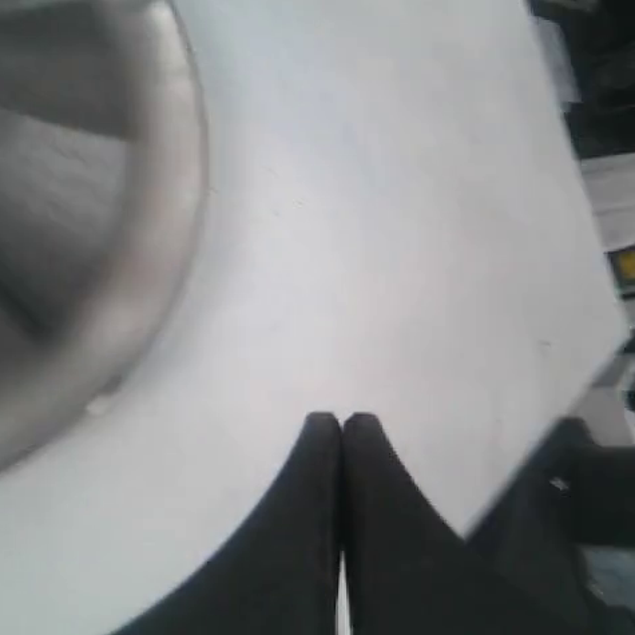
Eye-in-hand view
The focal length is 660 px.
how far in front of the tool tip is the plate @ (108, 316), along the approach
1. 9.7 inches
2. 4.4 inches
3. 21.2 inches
2
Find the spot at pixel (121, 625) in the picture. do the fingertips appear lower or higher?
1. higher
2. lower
1
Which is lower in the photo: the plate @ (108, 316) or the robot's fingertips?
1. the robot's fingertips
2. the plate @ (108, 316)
1
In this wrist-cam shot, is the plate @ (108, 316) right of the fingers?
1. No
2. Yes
1
